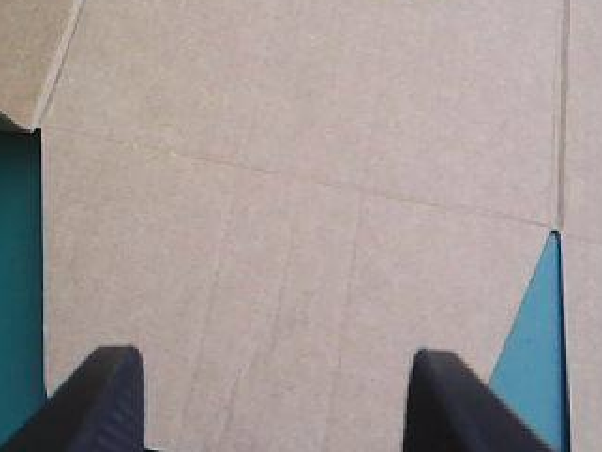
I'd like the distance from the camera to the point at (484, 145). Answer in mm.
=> 339 mm.
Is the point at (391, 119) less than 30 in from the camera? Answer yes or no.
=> Yes.
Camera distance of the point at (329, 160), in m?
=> 0.33 m.
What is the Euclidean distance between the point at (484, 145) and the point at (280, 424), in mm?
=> 127 mm.
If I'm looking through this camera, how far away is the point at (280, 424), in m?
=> 0.29 m.
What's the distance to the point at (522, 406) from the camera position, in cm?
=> 30 cm.
